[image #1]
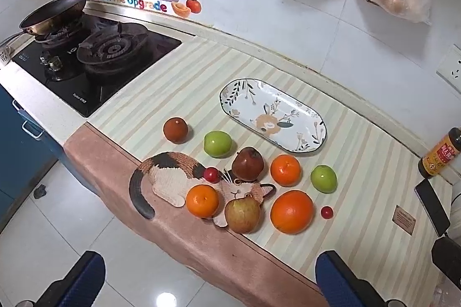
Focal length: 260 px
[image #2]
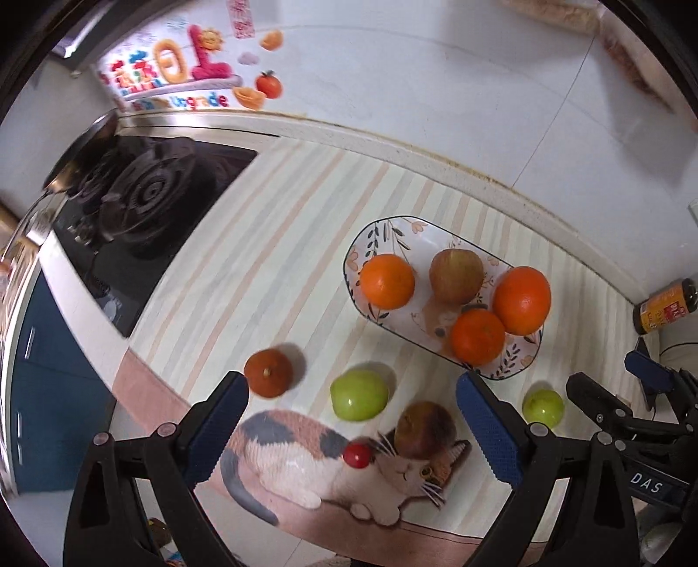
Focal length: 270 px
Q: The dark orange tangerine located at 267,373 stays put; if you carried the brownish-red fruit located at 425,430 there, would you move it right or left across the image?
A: left
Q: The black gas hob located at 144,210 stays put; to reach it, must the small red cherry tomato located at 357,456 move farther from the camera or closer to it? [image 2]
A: farther
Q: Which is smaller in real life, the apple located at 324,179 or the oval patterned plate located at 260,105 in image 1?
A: the apple
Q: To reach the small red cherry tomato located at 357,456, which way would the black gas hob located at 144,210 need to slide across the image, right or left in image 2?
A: right
